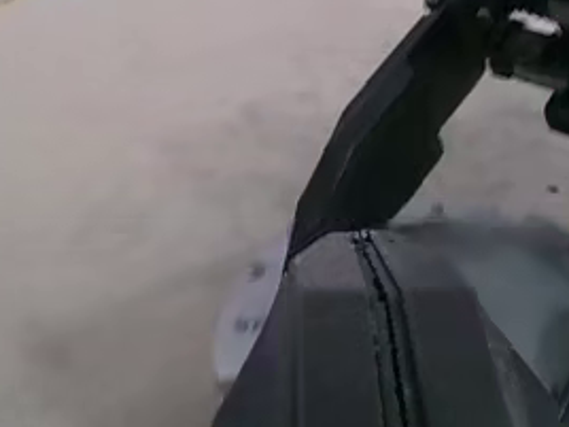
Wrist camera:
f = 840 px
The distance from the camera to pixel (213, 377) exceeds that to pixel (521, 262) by thirty-three millimetres.
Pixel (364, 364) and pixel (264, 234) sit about one hundred sixty-nine millimetres from each other.
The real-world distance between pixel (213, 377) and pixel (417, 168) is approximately sixty-seven millimetres.
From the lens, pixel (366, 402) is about sixty-five millimetres away.
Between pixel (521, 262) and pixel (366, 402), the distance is one hundred four millimetres.
